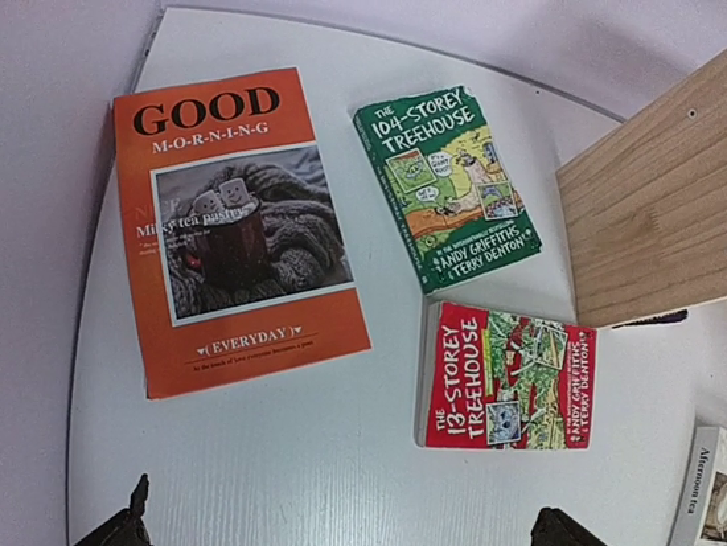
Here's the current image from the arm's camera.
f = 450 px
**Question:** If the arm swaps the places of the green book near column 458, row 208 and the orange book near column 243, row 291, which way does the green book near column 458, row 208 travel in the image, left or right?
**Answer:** Left.

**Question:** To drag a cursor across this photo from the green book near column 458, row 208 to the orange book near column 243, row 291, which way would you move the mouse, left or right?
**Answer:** Left.

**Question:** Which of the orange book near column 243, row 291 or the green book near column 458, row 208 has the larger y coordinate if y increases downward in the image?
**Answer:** The orange book.

